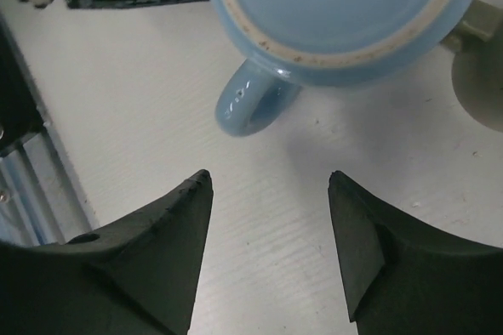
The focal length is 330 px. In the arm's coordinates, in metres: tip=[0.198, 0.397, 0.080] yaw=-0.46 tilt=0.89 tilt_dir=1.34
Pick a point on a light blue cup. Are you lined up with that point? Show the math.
Light blue cup: pixel (322, 8)
Where the gripper would land if it went straight down: (299, 164)
Gap right in the image ~ 0.027 m
Gap up in the image ~ 0.065 m
Image right, in the arm's axes = (cos(yaw), sin(yaw)) = (cos(-0.46), sin(-0.46)) = (0.896, -0.444)
Image up, in the arm's axes = (-sin(yaw), cos(yaw)) = (0.444, 0.896)
Move = gap right * image right + gap up * image up = 0.027 * (0.896, -0.444) + 0.065 * (0.444, 0.896) = (0.053, 0.046) m
New position = tip + move = (0.198, 0.397) + (0.053, 0.046) = (0.251, 0.443) m
Length of the move = sqrt(0.053**2 + 0.046**2) = 0.070 m
Lined up (within 0.02 m)? 0.070 >= 0.02, so no
